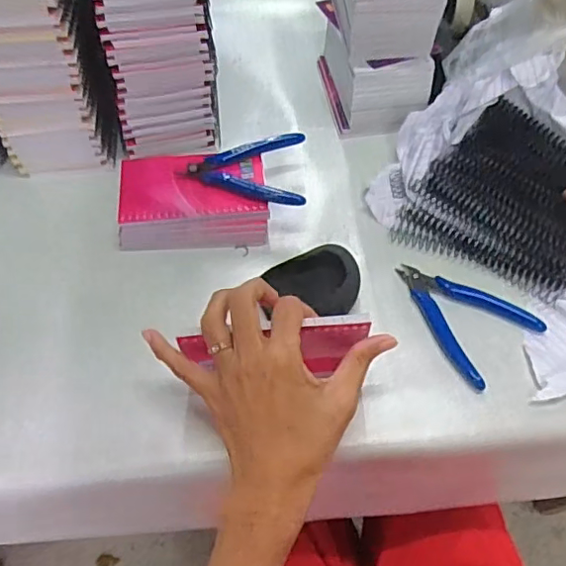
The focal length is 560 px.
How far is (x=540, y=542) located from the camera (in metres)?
1.095

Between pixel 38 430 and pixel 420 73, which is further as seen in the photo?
pixel 420 73

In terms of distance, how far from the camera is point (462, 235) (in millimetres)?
505

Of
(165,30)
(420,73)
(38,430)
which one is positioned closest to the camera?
(38,430)

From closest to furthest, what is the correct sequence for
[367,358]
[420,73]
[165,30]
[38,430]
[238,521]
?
1. [238,521]
2. [367,358]
3. [38,430]
4. [165,30]
5. [420,73]

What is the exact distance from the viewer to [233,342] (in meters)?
0.359

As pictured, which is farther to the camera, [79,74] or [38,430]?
[79,74]

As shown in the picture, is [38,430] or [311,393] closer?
[311,393]

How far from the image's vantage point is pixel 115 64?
1.572 ft

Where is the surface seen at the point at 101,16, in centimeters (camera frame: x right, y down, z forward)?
(-14.5, -21.2, 44.9)

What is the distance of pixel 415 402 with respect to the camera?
427 millimetres

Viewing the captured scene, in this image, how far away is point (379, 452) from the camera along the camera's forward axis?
41.1 centimetres

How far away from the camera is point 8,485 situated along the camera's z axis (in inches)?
15.57

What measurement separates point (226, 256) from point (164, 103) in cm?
15.7

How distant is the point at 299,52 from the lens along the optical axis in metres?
0.648

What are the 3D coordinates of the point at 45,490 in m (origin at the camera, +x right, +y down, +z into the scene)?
(-0.167, 0.145, 0.395)

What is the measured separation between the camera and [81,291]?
0.479 meters

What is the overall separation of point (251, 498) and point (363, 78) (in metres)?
0.393

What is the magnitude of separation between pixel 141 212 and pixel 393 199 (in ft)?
0.752

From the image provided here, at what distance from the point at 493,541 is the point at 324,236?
0.346 metres

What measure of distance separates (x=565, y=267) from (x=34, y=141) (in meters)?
0.487

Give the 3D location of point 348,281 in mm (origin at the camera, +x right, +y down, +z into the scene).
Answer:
(54, -1, 464)

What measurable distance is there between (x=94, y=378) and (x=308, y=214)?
238 mm
